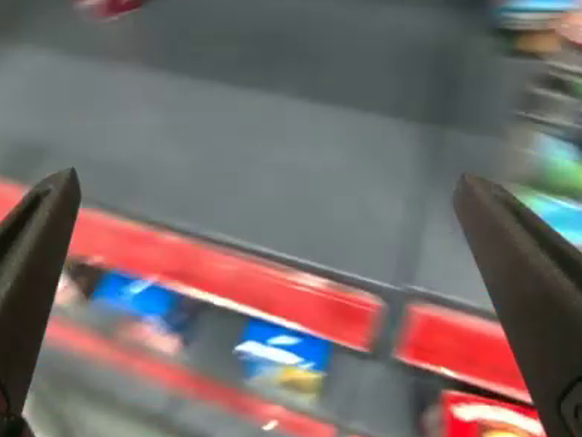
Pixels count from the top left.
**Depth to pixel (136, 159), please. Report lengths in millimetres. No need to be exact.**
351 mm

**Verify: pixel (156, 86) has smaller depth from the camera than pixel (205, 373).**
yes

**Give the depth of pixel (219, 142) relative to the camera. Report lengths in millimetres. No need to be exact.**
359 mm

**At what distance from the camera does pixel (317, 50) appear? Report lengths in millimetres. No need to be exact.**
413 mm

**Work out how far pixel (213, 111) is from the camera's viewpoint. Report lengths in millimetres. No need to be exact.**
375 mm

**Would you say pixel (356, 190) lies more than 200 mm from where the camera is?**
yes

